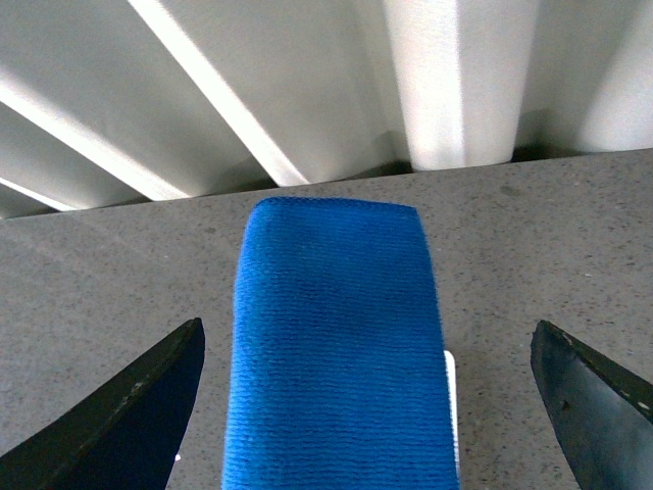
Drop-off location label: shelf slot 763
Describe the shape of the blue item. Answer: It is roughly rectangular with rounded top corners.
Distance from the spot at (327, 192) to the point at pixel (338, 347)? Answer in inches. Answer: roughly 9.8 inches
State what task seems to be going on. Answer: The gripper seems to be lining up to grasp the blue item, or has just let go of it.
Where along the depth axis is the point at pixel (338, 347), counting from the camera? Answer in inches. Answer: roughly 6.6 inches
So how much further back is the spot at (332, 209) than the spot at (353, 463), then? Answer in inches. Answer: roughly 2.0 inches
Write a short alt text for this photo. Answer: Blue item between two dark gripper fingers
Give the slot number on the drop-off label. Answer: 763
